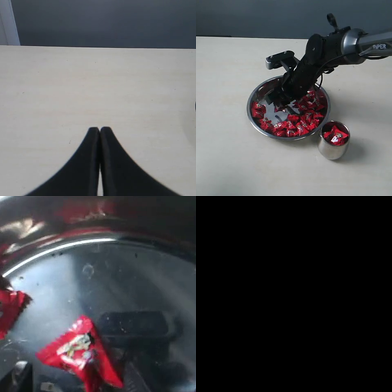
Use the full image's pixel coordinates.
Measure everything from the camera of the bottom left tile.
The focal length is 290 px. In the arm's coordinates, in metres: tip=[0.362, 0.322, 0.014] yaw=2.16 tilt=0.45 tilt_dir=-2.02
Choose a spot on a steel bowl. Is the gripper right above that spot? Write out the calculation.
Steel bowl: at (70, 243)
Going straight down, the gripper lands at: (85, 375)
Gap right in the image ~ -0.012 m
Gap up in the image ~ 0.065 m
Image right, in the arm's axes = (cos(yaw), sin(yaw)) = (cos(2.16), sin(2.16)) = (-0.556, 0.831)
Image up, in the arm's axes = (-sin(yaw), cos(yaw)) = (-0.831, -0.556)
Move = gap right * image right + gap up * image up = -0.012 * (-0.556, 0.831) + 0.065 * (-0.831, -0.556) = (-0.047, -0.046) m
Target = tip + move = (0.362, 0.322) + (-0.047, -0.046) = (0.315, 0.276) m
Length of the move = sqrt((-0.047)**2 + (-0.046)**2) = 0.066 m
Lined up (within 0.02 m)? 0.066 >= 0.02, so no
